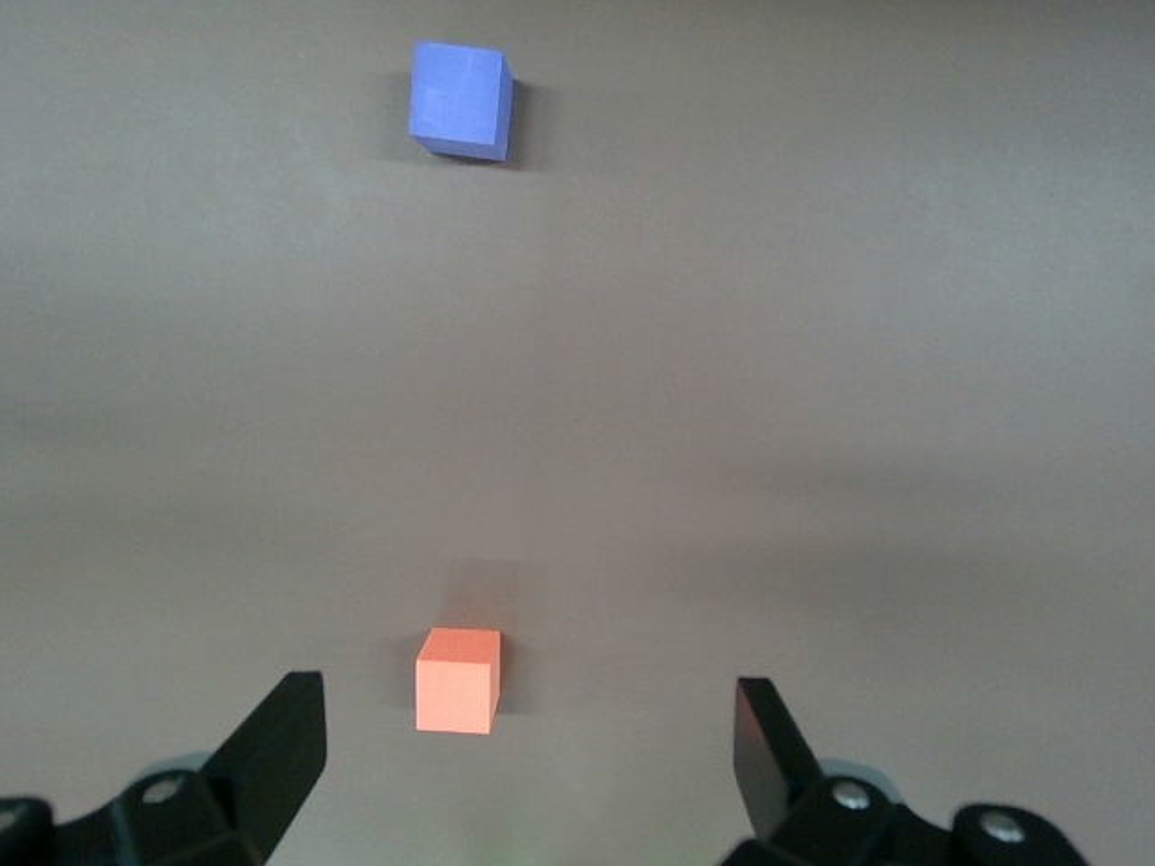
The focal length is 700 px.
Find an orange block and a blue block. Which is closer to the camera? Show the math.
Orange block: pixel (459, 659), depth ≈ 57.0 cm
Blue block: pixel (462, 85), depth ≈ 46.8 cm
Compare the depths: 46.8 < 57.0
Answer: blue block
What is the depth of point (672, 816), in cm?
64.9
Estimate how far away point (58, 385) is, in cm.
57.6
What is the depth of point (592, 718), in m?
0.630
